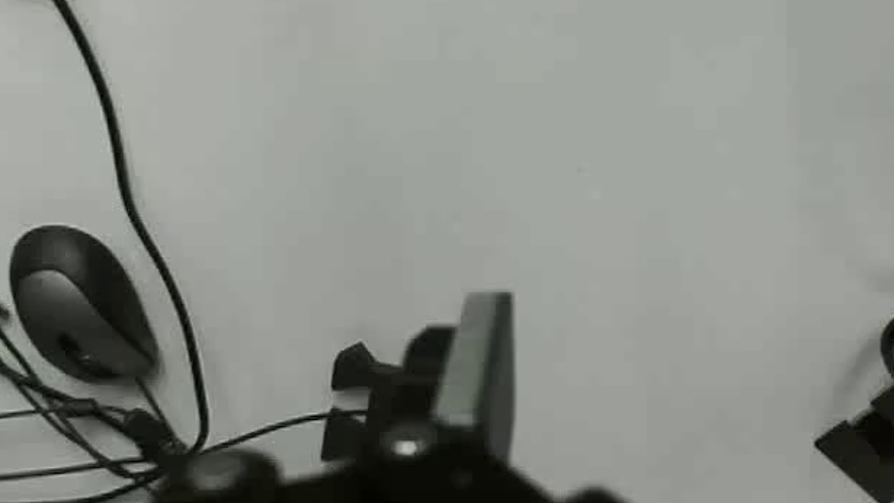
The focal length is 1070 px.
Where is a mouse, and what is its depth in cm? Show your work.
Location: (73, 288)
Edges: (39, 227), (114, 378)
Size in the image = √((114 − 39)² + (378 − 227)²) = 169 px
Real size ≈ 10.6 cm
Distance = focal length × real size / size in the image = 1070 × 10.6 / 169 = 67.1 cm
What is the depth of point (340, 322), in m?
0.703
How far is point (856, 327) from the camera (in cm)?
68.9
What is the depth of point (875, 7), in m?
0.597
